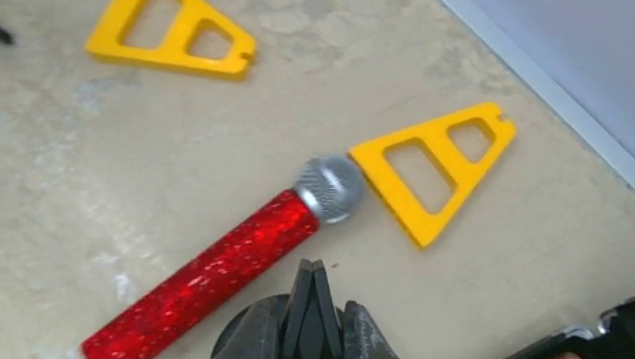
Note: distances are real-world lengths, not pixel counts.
Question: Measure how far pixel [551, 39] and pixel [194, 338] are from each other. No need to be exact. Don't use digits.
Answer: thirty-eight centimetres

Question: Measure how far pixel [596, 29] and pixel [134, 61] are from each other. No need to be exact. Don't use digits.
Answer: thirty-six centimetres

Question: Measure how far pixel [508, 354] and pixel [379, 58] are from each other. No need to be exact. Don't use digits.
Answer: twenty-six centimetres

